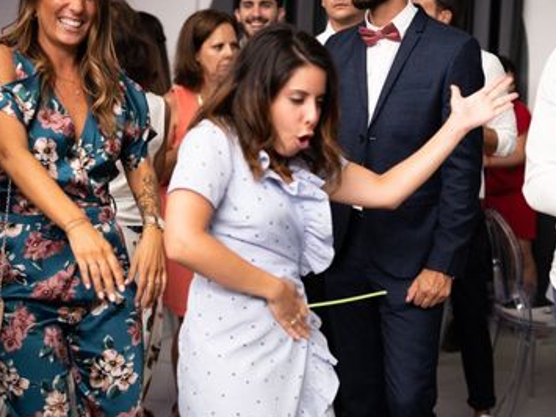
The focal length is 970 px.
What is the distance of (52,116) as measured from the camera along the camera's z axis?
90.9 inches

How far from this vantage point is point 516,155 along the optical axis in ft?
14.8

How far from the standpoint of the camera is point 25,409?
2.32 meters

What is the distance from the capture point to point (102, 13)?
8.05 ft

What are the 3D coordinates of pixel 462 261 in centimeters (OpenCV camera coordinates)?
(51, 15, 268)

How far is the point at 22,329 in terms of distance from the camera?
2311 millimetres

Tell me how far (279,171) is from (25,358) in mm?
777

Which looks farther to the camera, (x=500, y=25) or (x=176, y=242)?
(x=500, y=25)

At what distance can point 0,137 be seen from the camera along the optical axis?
224 centimetres

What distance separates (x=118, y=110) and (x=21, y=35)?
0.30 m

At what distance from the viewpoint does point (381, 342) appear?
282 centimetres

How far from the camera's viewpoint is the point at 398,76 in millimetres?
2696

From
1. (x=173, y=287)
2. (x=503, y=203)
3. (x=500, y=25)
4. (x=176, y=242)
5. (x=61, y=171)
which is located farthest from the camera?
(x=500, y=25)

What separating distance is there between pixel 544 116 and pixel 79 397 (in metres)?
1.41

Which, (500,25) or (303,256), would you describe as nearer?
(303,256)

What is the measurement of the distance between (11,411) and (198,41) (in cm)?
186

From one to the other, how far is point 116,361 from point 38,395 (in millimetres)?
203

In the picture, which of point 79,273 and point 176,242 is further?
point 79,273

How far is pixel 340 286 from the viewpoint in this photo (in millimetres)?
2802

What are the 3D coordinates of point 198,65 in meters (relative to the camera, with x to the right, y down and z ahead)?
(-0.31, -0.56, 3.77)

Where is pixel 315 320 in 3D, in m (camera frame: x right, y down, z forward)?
(0.09, 0.26, 2.21)

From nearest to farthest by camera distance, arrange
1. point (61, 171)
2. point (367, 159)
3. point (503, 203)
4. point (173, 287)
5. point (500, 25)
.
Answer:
1. point (61, 171)
2. point (367, 159)
3. point (173, 287)
4. point (503, 203)
5. point (500, 25)

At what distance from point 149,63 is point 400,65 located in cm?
123
